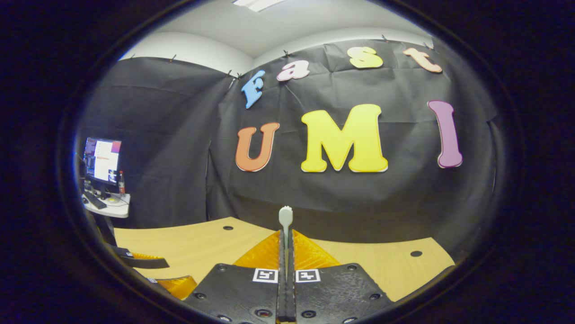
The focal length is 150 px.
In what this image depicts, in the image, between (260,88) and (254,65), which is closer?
(260,88)

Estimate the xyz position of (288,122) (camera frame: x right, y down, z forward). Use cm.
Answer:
(-0.1, -27.7, 76.7)

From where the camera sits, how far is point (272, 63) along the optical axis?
925 millimetres

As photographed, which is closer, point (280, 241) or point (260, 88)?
point (280, 241)

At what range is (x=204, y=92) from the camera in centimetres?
97.8

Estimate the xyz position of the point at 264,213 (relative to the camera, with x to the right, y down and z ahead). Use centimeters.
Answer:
(-13.2, 29.1, 73.1)

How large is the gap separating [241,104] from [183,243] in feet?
3.77

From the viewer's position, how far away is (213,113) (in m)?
1.06

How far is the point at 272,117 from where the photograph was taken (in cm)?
84.4

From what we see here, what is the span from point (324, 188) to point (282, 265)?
0.54 metres

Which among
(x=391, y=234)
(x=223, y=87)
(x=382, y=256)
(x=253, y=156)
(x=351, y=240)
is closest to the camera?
(x=382, y=256)

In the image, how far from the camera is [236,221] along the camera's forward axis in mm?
822

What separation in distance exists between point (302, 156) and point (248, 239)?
522 millimetres

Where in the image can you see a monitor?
[103,158]

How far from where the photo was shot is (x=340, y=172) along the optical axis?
0.57m

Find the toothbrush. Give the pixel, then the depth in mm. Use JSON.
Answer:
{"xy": [286, 216], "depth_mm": 138}

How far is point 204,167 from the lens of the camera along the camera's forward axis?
997 millimetres

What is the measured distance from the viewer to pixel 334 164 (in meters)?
0.59

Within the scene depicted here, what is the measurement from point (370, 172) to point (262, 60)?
4.974ft
